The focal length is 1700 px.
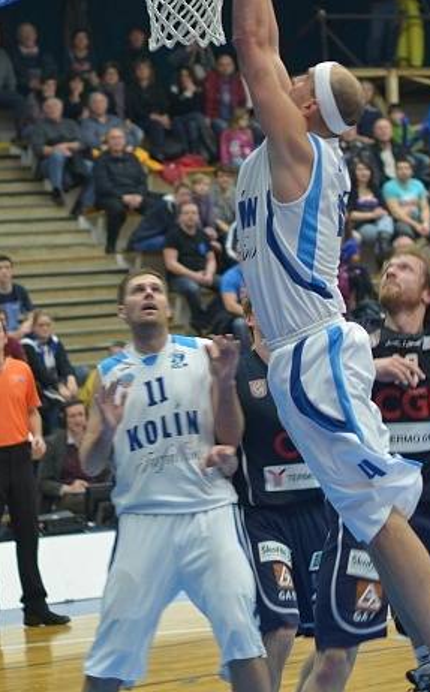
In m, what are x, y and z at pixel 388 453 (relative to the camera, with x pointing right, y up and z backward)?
(0.61, -0.38, -6.00)

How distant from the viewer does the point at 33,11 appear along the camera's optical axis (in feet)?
83.8

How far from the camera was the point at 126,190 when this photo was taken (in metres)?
20.5

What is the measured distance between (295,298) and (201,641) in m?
5.93

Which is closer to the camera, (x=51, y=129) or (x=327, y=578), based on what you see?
(x=327, y=578)

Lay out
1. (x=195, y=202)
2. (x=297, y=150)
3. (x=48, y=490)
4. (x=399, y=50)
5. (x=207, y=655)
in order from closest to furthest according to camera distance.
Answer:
(x=297, y=150)
(x=207, y=655)
(x=48, y=490)
(x=195, y=202)
(x=399, y=50)

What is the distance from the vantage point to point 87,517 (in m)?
14.9

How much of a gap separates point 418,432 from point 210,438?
0.87 m

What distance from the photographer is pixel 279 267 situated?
5.84 meters

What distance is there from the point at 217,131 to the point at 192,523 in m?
16.2

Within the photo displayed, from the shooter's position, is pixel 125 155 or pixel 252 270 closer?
pixel 252 270

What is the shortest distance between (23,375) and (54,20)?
14.4m

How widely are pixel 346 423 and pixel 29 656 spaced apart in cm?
571

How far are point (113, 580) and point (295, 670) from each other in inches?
133

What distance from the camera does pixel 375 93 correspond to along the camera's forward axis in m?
25.6

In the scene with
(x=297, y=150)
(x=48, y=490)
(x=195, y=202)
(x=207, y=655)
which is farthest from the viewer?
(x=195, y=202)

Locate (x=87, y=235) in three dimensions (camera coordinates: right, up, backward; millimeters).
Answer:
(-1571, 1359, -21040)

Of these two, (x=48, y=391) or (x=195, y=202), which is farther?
(x=195, y=202)

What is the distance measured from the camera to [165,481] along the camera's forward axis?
6.87 meters

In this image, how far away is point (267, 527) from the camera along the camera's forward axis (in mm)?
7303

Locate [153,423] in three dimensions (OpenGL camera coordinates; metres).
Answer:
(-0.25, -0.32, -6.96)

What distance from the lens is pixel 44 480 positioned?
14927mm

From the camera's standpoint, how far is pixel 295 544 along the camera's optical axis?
7386mm
